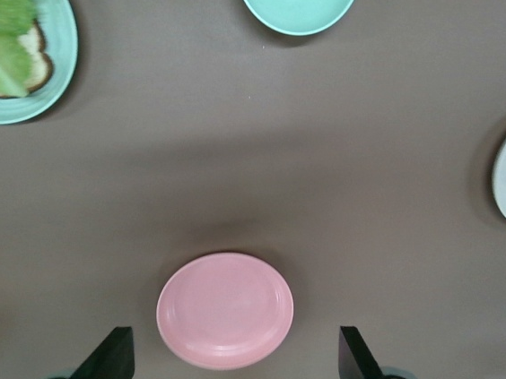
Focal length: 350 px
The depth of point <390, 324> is 56.2 centimetres.
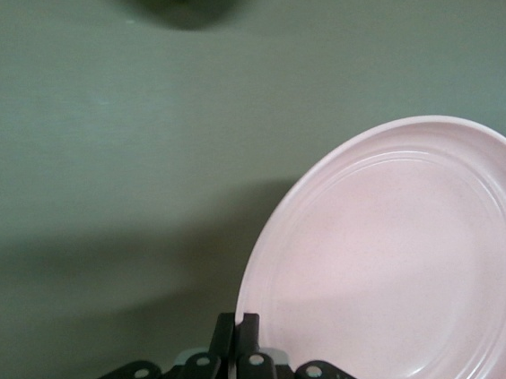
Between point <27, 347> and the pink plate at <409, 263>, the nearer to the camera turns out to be the pink plate at <409, 263>.
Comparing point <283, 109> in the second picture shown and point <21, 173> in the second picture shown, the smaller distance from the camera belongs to point <21, 173> in the second picture shown.
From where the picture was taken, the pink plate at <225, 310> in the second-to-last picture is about 51.9 centimetres away.
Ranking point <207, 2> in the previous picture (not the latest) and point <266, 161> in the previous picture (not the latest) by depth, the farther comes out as point <266, 161> in the previous picture (not the latest).
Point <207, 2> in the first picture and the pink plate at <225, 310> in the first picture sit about 41.3 centimetres from each other.
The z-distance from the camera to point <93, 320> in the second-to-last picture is 50.5 centimetres.
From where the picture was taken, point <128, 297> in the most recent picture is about 25.5 centimetres away.
